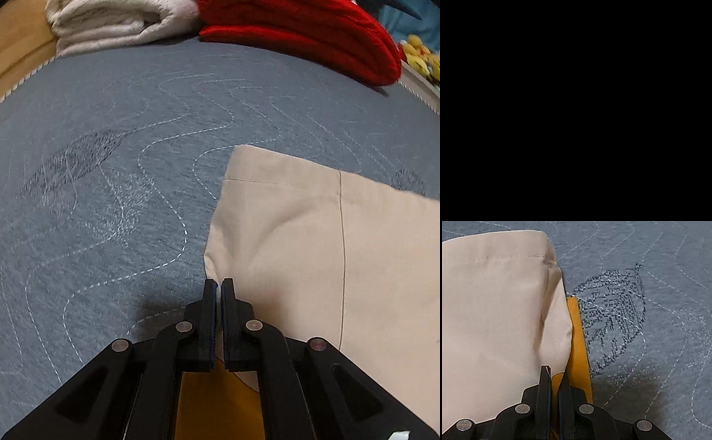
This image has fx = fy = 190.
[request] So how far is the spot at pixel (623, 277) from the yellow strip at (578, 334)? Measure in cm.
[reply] The distance separating the spot at pixel (623, 277) and the yellow strip at (578, 334) is roughly 8.5 centimetres.
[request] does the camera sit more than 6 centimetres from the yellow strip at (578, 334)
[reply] Yes.
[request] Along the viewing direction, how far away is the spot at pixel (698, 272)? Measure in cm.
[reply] The spot at pixel (698, 272) sits 19.9 centimetres from the camera.
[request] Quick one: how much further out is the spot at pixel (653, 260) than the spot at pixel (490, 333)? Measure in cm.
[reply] Relative to the camera, the spot at pixel (653, 260) is deeper than the spot at pixel (490, 333) by 6.6 centimetres.
